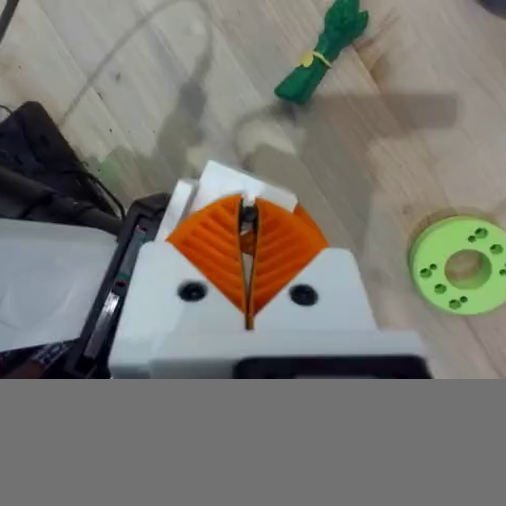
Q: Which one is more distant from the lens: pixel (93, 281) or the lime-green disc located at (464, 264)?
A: lime-green disc located at (464, 264)
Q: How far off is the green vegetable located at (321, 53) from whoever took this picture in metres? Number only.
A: 0.334
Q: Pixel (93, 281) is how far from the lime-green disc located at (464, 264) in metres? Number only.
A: 0.327
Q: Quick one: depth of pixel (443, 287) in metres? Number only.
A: 0.365
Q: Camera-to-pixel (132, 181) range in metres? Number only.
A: 0.401
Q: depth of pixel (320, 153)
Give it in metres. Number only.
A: 0.368
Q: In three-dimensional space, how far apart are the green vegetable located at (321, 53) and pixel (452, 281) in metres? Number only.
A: 0.239
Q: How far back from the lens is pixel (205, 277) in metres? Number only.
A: 0.130
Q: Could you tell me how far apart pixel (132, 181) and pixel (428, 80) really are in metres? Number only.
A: 0.299
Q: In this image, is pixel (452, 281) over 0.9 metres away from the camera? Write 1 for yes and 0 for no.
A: 0
